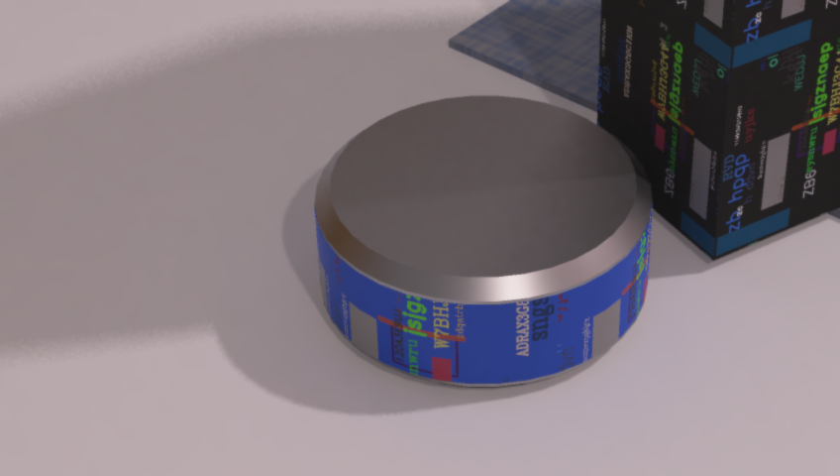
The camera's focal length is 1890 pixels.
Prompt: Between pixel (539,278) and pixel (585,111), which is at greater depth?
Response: Pixel (585,111).

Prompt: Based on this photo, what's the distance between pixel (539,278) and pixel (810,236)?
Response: Around 10.1 centimeters.

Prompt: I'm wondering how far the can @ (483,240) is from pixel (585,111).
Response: Around 11.6 centimeters.

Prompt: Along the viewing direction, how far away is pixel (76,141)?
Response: Around 55.5 centimeters.

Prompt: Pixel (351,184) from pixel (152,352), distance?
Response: Around 6.6 centimeters.

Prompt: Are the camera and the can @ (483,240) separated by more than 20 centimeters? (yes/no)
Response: Yes.

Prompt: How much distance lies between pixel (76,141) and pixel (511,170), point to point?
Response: Around 14.6 centimeters.

